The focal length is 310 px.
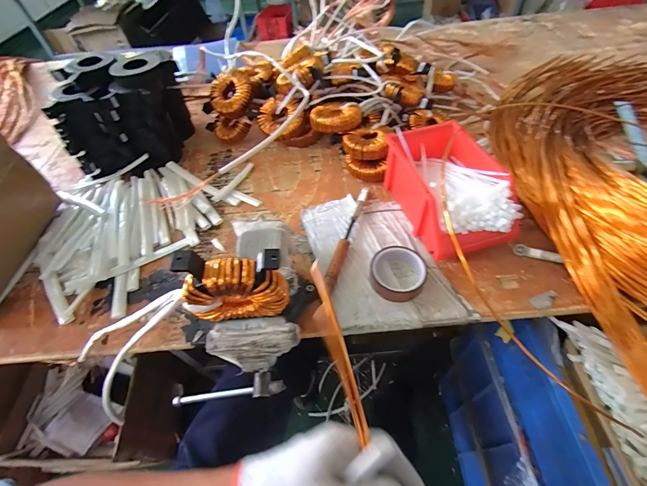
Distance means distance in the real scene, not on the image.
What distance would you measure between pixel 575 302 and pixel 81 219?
0.916 meters

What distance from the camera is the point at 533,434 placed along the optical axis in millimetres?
580

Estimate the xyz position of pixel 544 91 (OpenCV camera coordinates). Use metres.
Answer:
(0.582, -0.400, 0.809)

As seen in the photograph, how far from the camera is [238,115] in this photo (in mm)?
753

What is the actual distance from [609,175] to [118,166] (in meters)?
1.060

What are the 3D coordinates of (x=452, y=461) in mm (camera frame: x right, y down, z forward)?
(424, 718, 1012)

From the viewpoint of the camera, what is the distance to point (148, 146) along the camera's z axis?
714mm

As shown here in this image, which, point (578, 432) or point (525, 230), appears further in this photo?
point (525, 230)

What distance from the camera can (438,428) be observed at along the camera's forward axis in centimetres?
105.4

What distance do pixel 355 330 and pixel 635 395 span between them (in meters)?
0.405

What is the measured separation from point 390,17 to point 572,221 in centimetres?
94.8

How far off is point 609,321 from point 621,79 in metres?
0.726

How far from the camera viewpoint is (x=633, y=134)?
0.715 meters

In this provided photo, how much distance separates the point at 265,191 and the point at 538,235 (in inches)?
21.88

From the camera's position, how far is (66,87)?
26.24 inches

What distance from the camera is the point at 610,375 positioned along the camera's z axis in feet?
1.444

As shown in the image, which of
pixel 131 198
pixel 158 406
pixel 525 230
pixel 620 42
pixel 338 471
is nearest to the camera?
pixel 338 471

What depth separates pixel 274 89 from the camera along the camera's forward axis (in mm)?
756

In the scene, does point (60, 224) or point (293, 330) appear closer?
point (293, 330)

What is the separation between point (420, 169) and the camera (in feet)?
2.017

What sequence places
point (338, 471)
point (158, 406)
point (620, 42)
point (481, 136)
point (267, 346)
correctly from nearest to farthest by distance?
point (338, 471), point (267, 346), point (481, 136), point (158, 406), point (620, 42)

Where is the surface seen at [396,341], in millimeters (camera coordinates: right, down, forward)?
(269, 365, 1138)
